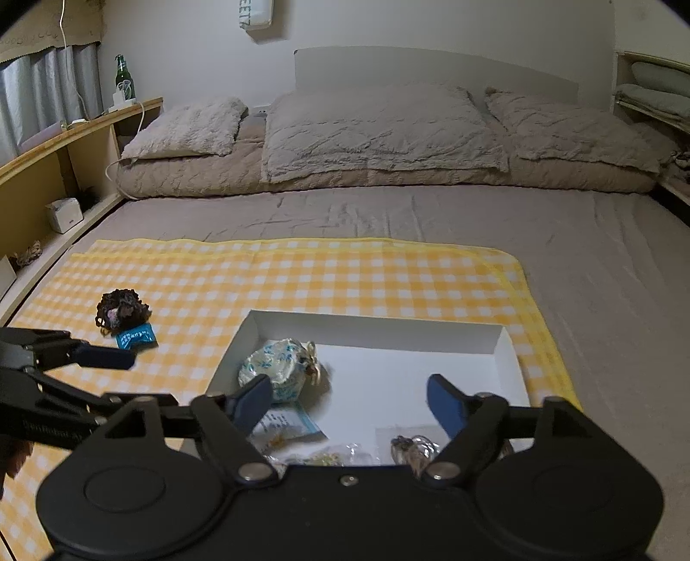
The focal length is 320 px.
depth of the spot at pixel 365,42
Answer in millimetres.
approx. 862 mm
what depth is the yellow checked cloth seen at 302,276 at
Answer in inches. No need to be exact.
approx. 20 in
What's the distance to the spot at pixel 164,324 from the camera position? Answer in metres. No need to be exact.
approx. 0.44 m
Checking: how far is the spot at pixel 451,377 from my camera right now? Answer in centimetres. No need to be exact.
approx. 35 cm
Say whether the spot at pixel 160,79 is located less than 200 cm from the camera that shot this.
yes
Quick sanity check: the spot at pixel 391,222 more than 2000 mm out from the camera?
no
